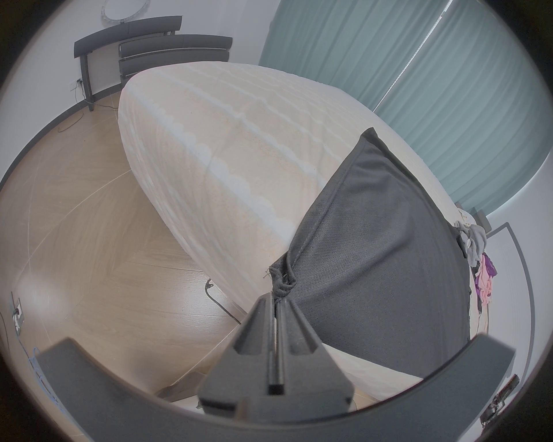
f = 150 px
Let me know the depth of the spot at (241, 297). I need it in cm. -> Maybe 21.7 cm.
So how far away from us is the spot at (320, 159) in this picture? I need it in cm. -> It's 17.9 cm away.
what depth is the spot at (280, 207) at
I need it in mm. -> The camera is 127 mm from the spot at (280, 207).
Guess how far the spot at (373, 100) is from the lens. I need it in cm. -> It's roughly 103.2 cm from the lens.
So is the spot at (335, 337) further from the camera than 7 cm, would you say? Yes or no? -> yes
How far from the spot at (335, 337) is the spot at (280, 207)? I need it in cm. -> Somewhere around 11.6 cm.
